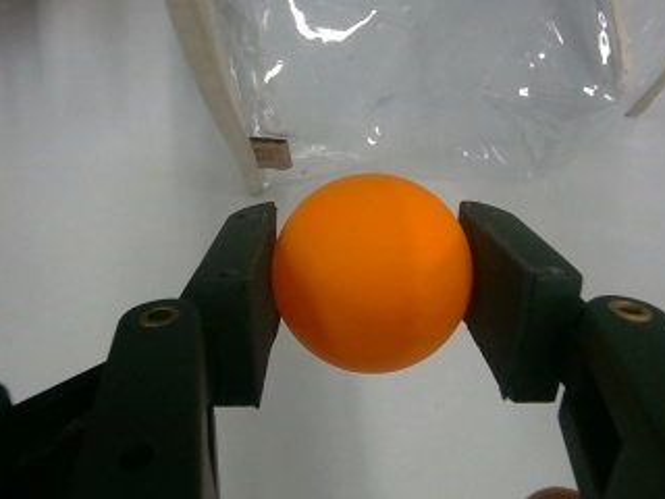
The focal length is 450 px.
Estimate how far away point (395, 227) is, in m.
0.091
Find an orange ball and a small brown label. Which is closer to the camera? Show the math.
Orange ball: pixel (370, 258), depth ≈ 8.8 cm
Small brown label: pixel (271, 148), depth ≈ 21.2 cm
Compare the depths: 8.8 < 21.2
Closer to the camera: orange ball
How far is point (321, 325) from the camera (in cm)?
9.1
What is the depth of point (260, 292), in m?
0.085
